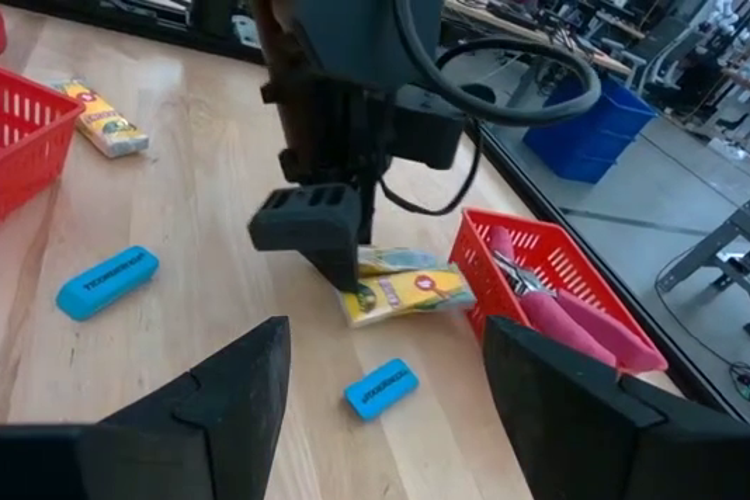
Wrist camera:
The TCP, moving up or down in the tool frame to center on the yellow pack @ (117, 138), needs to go 17 millimetres up.
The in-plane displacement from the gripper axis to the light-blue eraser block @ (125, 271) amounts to 140 millimetres left and 49 millimetres down.
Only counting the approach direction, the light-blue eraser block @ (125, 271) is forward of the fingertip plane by 155 millimetres.
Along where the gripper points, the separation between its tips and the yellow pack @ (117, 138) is 268 millimetres.
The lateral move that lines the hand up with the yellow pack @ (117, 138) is 187 millimetres left.
